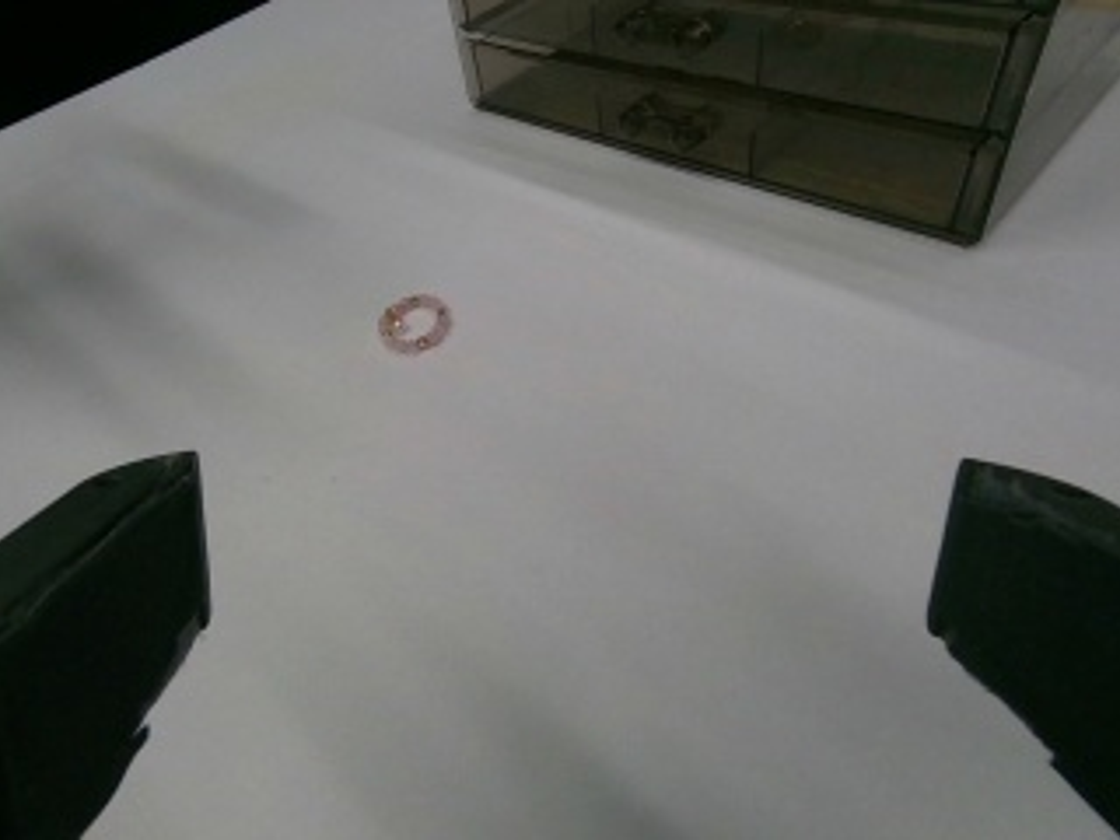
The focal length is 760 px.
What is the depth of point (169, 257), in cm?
34.3
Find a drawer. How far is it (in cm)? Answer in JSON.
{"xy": [904, 169], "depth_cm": 23.9}
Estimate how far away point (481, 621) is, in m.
0.191
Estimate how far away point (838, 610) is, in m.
0.172
